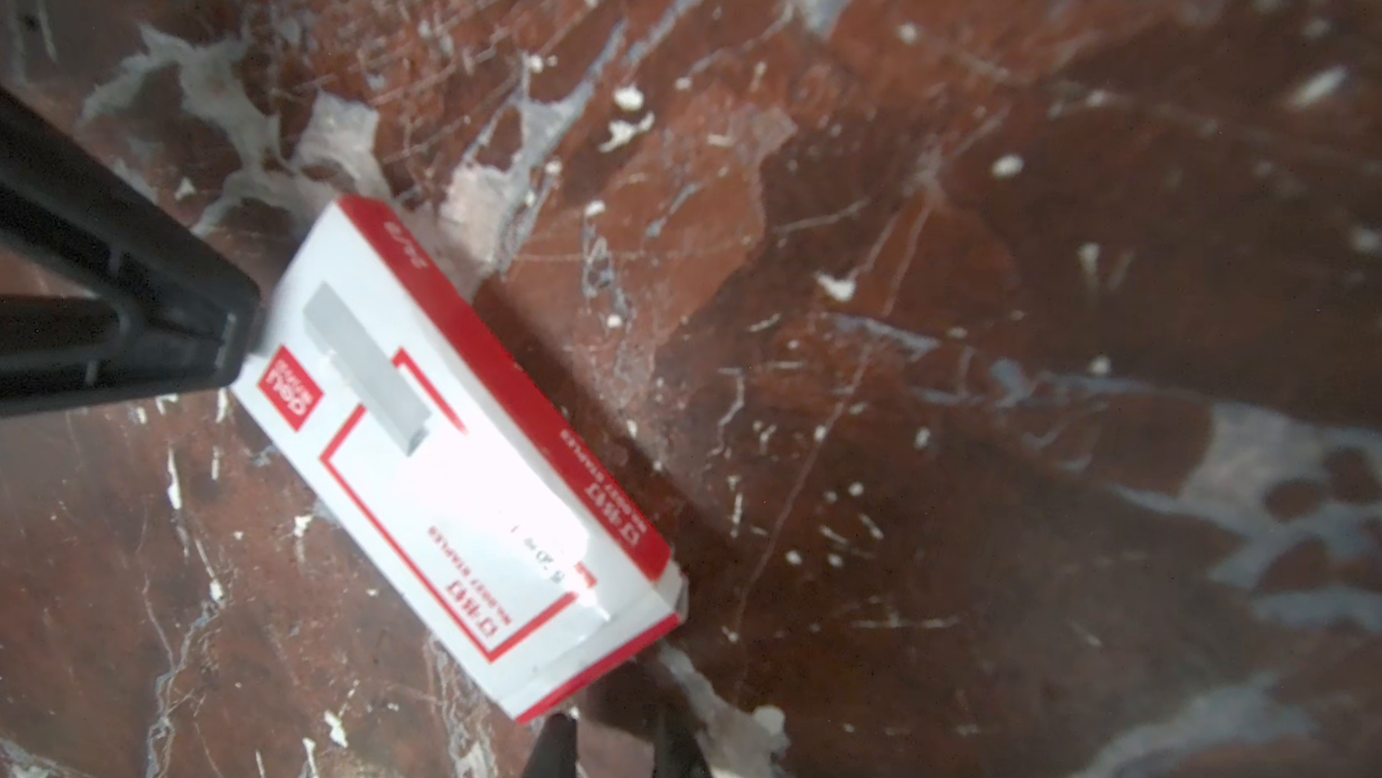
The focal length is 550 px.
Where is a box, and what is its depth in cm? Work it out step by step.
Pixel: (380, 384)
Edges: (287, 271), (613, 666)
Size in pixels = sqrt((613 - 287)^2 + (666 - 271)^2) = 512 px
Physical size ≈ 7.4 cm
Depth = focal length * physical size / size in pixels = 550 * 7.4 / 512 = 7.9 cm
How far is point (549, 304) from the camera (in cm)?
8.4
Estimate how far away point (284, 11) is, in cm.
8.4
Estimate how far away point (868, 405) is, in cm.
7.4
